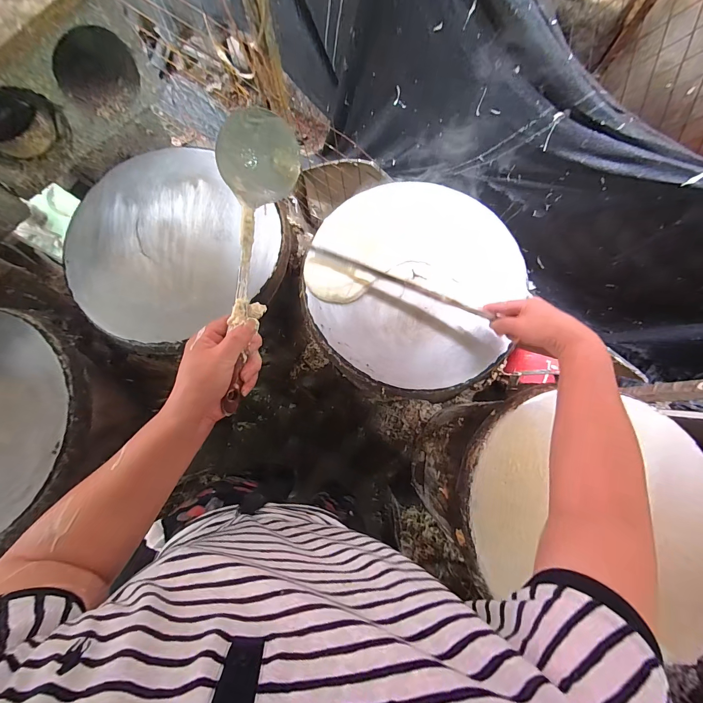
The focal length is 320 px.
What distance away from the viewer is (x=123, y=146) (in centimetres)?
69.7

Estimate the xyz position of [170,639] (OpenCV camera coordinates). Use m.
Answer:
(-0.113, 0.180, 0.197)

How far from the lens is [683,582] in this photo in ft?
1.439

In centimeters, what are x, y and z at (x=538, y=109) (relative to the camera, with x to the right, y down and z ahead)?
(51.1, -66.3, 86.5)

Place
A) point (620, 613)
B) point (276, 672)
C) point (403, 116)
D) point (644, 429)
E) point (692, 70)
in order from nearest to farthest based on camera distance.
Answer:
point (276, 672), point (620, 613), point (644, 429), point (692, 70), point (403, 116)

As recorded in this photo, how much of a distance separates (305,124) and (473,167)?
968 mm

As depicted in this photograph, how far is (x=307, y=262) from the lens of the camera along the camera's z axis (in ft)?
1.789

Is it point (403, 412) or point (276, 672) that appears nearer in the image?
point (276, 672)

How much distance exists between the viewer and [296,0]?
1.033 metres

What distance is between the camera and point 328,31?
1.056 meters

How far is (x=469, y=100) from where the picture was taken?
95.0cm

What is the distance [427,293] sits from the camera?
480 millimetres

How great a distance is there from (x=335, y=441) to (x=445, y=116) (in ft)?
4.108

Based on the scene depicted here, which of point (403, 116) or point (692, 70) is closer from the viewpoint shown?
point (692, 70)

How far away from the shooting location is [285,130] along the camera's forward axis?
365 mm

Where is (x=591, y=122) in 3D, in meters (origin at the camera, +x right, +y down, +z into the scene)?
(0.626, -0.597, 0.825)

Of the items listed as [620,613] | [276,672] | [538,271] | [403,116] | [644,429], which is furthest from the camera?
[538,271]

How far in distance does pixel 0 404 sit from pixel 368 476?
1.105m

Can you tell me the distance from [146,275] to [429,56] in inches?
39.52

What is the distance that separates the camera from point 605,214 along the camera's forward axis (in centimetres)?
100.4

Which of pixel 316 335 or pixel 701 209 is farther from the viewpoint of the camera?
pixel 701 209

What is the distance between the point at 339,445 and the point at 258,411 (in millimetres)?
372

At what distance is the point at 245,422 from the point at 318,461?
347 millimetres
